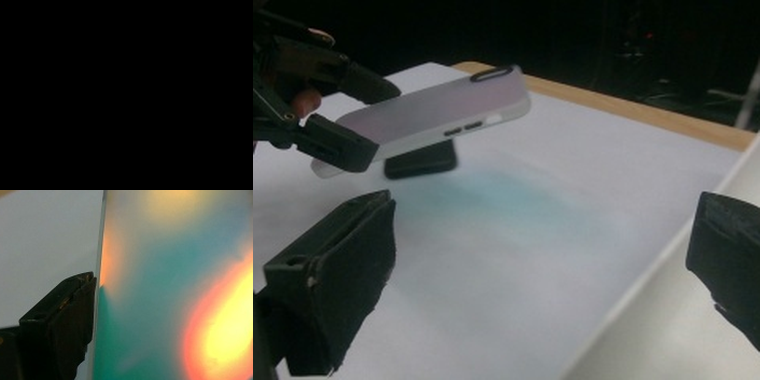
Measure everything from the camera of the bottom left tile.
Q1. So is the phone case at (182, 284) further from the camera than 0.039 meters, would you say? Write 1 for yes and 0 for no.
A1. 1

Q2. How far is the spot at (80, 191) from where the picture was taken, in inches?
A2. approx. 12.2 inches

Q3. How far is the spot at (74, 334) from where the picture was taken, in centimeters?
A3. approx. 7.9 centimeters

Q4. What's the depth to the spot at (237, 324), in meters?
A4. approx. 0.081 meters

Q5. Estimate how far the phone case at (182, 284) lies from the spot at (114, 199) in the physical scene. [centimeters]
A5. approx. 5.0 centimeters

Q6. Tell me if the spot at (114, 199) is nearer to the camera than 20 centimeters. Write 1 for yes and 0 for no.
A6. 1

